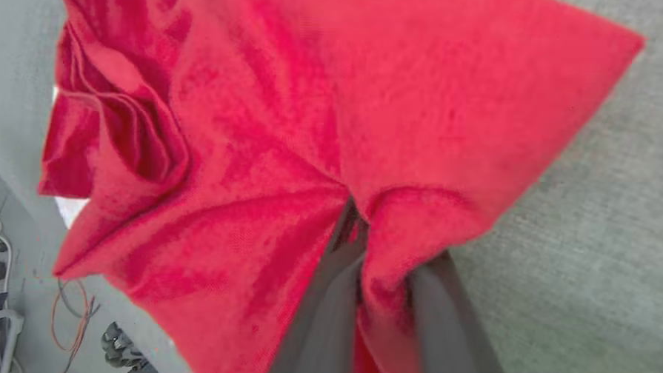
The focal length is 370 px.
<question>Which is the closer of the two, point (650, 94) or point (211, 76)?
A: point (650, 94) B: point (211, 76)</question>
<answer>A: point (650, 94)</answer>
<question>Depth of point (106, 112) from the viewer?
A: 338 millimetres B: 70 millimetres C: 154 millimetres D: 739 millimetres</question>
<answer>C: 154 millimetres</answer>
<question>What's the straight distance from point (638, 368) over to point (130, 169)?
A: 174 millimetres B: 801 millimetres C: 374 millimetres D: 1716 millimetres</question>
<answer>A: 174 millimetres</answer>
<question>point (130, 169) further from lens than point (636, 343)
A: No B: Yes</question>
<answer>B: Yes</answer>
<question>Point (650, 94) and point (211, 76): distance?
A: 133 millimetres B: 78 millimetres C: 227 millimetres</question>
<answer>A: 133 millimetres</answer>
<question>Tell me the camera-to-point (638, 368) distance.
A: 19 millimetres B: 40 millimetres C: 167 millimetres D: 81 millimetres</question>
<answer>D: 81 millimetres</answer>
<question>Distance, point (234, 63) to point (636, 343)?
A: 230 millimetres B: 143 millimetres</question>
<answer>B: 143 millimetres</answer>
